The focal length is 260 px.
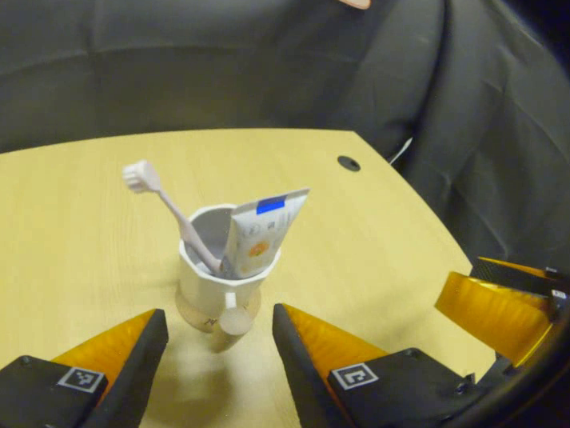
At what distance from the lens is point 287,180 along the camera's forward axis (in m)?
0.43

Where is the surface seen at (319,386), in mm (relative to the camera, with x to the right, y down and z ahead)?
(18, 70, 74)

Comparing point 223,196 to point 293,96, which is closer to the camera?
point 223,196

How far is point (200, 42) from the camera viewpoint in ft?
1.25

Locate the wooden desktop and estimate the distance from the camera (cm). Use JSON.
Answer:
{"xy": [19, 252], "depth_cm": 19.5}

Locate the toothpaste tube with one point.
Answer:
(259,232)

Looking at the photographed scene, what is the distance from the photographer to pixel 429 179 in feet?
2.52

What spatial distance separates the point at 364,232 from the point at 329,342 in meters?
0.36

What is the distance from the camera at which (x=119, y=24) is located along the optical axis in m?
0.27

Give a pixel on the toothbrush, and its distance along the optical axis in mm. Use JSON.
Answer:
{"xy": [193, 237], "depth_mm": 171}

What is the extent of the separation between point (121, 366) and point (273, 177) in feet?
1.27

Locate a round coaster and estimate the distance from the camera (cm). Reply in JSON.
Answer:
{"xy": [189, 314], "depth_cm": 23.4}

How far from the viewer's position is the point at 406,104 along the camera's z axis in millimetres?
590

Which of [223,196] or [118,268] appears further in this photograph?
[223,196]

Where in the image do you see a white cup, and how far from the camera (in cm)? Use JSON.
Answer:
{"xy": [215, 284], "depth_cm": 17.0}

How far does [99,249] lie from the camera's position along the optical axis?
254mm

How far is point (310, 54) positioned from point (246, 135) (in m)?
0.29

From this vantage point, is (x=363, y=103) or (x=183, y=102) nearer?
(x=183, y=102)

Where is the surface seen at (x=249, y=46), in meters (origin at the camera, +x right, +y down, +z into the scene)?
(-0.048, -0.399, 0.433)

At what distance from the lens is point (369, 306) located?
357 mm

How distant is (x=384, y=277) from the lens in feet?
1.35

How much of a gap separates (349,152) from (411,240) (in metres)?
0.27
